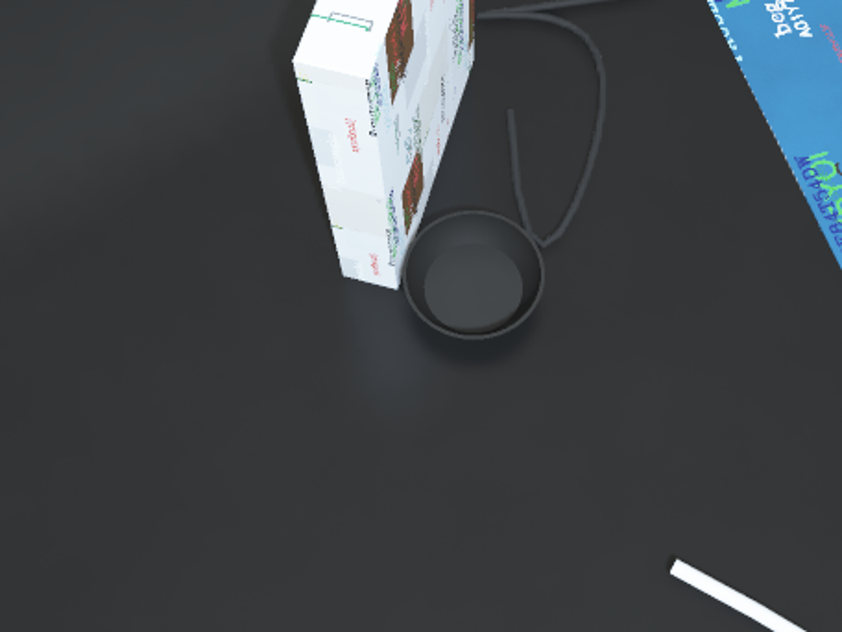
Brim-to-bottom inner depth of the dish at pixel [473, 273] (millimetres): 14mm
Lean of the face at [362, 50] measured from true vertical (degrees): 90 degrees
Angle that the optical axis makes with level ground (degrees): 66 degrees
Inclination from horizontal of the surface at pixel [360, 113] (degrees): 90 degrees
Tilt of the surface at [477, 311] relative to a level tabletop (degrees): 0 degrees
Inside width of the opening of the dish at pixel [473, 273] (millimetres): 59mm
